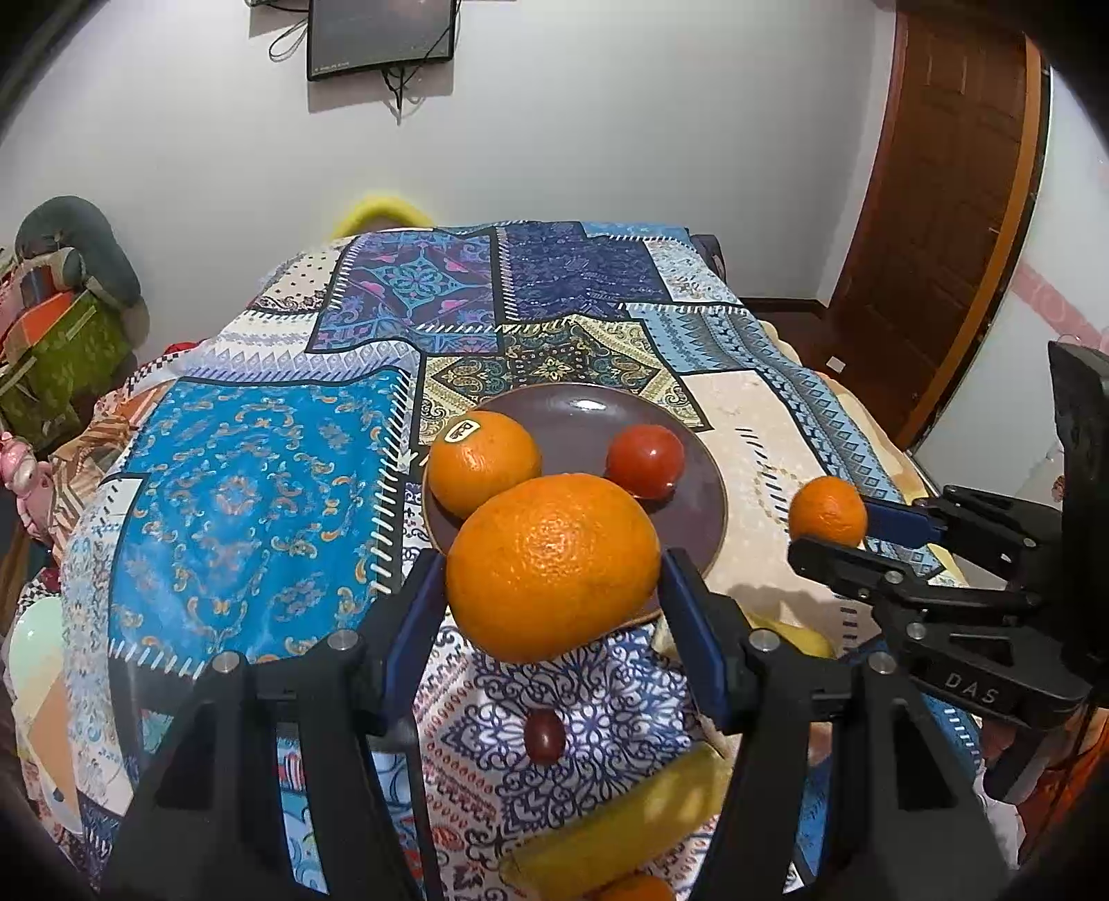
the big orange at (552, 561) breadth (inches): 2
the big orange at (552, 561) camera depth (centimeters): 10
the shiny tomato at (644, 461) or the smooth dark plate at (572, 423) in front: shiny tomato
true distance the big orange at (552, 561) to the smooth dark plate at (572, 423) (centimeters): 23
